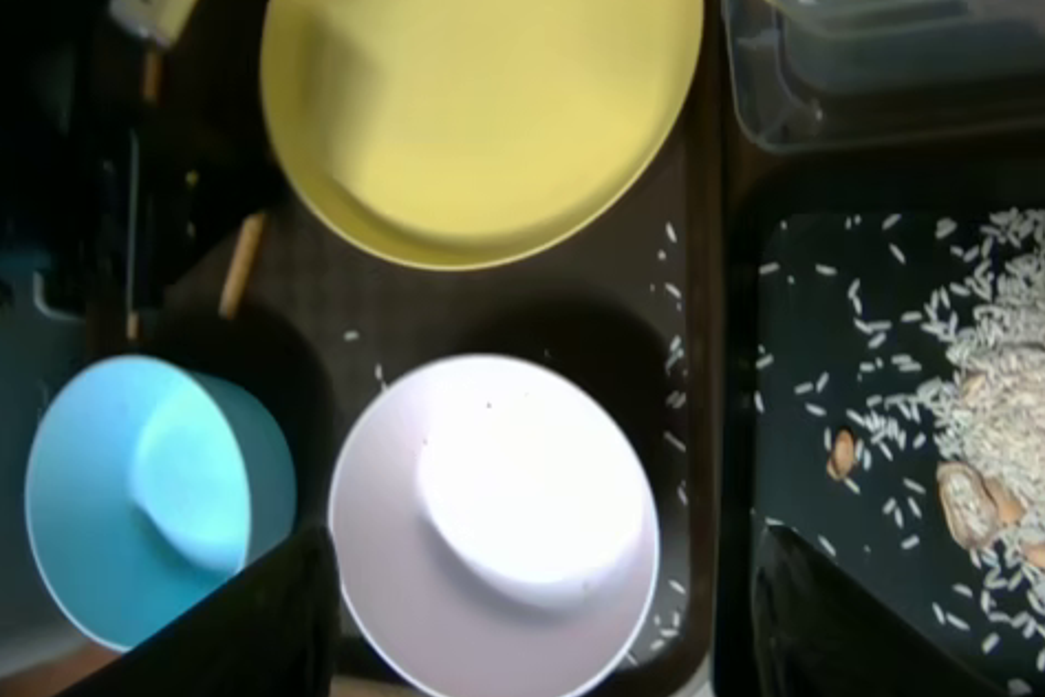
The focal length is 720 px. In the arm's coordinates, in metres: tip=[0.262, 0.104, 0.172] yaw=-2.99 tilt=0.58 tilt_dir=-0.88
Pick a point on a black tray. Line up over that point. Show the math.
Black tray: at (788, 316)
Going straight down, the gripper lands at: (693, 450)
Error right in the picture ≈ 0.034 m
Error up in the picture ≈ 0.048 m
Picture right, in the arm's axes = (cos(yaw), sin(yaw)) = (cos(-2.99), sin(-2.99)) = (-0.989, -0.151)
Picture up, in the arm's axes = (-sin(yaw), cos(yaw)) = (0.151, -0.989)
Move = error right × picture right + error up × picture up = 0.034 × (-0.989, -0.151) + 0.048 × (0.151, -0.989) = (-0.026, -0.053) m
New position = tip + move = (0.262, 0.104) + (-0.026, -0.053) = (0.236, 0.051) m
Length of the move = √((-0.026)² + (-0.053)²) = 0.059 m
Lined up to begin with (within 0.02 m)? 0.059 ≥ 0.02, so no
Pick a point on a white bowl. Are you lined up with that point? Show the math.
White bowl: at (492, 508)
Going straight down, the gripper lands at: (693, 450)
Error right in the picture ≈ -0.079 m
Error up in the picture ≈ -0.026 m
Picture right, in the arm's axes = (cos(yaw), sin(yaw)) = (cos(-2.99), sin(-2.99)) = (-0.989, -0.151)
Picture up, in the arm's axes = (-sin(yaw), cos(yaw)) = (0.151, -0.989)
Move = error right × picture right + error up × picture up = -0.079 × (-0.989, -0.151) + (-0.026) × (0.151, -0.989) = (0.074, 0.038) m
New position = tip + move = (0.262, 0.104) + (0.074, 0.038) = (0.336, 0.142) m
Length of the move = √(0.074² + 0.038²) = 0.083 m
Lined up (within 0.02 m)? 0.083 ≥ 0.02, so no
